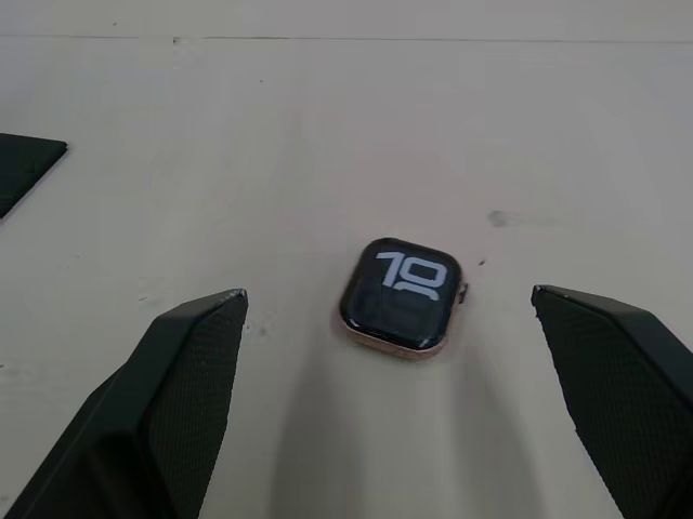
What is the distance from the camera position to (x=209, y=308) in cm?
8.1

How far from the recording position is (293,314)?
138 millimetres

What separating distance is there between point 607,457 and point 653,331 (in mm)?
24

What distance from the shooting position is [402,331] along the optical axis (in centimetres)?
12.7

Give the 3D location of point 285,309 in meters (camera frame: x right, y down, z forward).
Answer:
(-0.019, 0.017, 0.139)

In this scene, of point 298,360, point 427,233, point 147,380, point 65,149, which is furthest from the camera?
point 65,149

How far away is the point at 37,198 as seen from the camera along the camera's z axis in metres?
0.176

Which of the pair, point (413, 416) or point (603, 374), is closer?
point (603, 374)

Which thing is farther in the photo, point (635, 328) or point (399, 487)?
point (399, 487)

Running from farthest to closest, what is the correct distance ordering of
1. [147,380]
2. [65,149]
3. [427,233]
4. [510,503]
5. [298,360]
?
1. [65,149]
2. [427,233]
3. [298,360]
4. [510,503]
5. [147,380]

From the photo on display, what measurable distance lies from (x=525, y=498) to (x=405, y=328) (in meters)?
0.053

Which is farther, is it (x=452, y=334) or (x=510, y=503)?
(x=452, y=334)

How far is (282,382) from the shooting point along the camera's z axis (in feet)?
0.405

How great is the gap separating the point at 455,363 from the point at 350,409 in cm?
3.4

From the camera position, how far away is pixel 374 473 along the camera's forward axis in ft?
0.359

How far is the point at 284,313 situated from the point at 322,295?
14 mm

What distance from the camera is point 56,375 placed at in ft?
0.410

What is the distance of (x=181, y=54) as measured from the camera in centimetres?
25.4

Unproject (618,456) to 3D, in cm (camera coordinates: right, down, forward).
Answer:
(4.6, 3.4, 7.1)

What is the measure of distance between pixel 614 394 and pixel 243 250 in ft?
0.395

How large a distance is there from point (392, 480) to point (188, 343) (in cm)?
6.9

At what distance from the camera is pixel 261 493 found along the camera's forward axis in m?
0.104

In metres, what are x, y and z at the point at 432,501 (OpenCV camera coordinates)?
(0.022, 0.061, 0.106)
